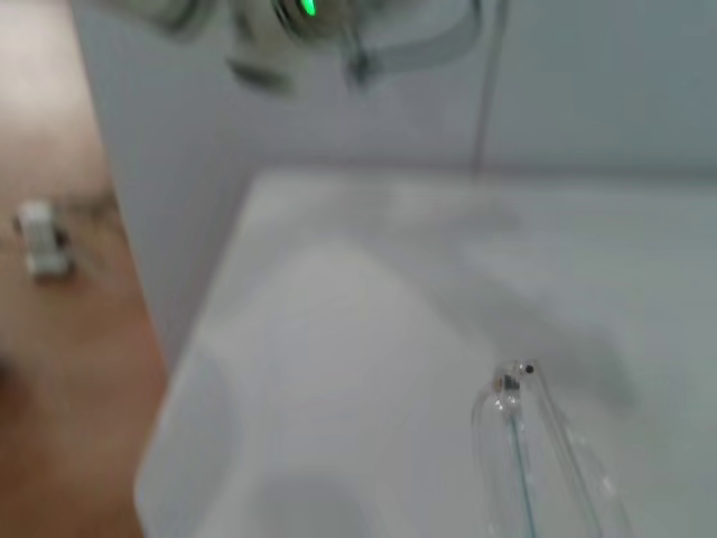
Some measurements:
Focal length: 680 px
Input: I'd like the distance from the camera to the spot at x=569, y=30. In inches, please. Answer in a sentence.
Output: The spot at x=569, y=30 appears at a camera distance of 23.5 in.
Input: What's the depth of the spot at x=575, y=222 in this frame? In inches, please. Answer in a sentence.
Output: Measured from the camera, the spot at x=575, y=222 is 23.5 in away.
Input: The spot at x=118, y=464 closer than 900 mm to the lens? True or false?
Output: false
